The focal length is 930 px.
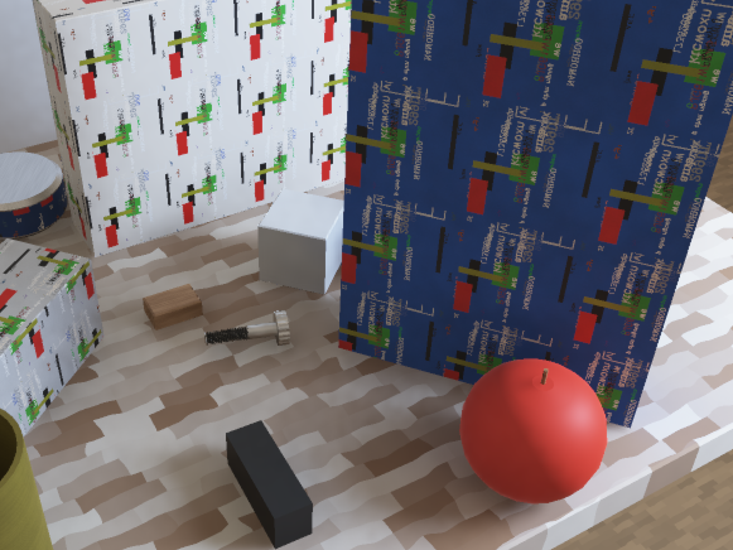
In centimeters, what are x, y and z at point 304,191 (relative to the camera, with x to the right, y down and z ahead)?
(-5.3, -7.2, 80.0)

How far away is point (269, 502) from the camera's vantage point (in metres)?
0.512

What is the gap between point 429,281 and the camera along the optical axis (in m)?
0.588

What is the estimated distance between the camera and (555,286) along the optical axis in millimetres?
559

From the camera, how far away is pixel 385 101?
522 millimetres

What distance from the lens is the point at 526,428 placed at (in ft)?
1.673

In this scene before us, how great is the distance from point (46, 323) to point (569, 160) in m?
0.327

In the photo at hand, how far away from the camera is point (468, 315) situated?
59.4 cm

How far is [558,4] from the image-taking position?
458mm

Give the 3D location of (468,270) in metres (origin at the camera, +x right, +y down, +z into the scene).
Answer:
(0.062, -0.003, 0.573)

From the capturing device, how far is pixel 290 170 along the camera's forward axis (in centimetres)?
77.8

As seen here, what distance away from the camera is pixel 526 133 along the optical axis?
1.657ft

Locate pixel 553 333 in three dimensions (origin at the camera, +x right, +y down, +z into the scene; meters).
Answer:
(0.115, 0.036, 0.580)
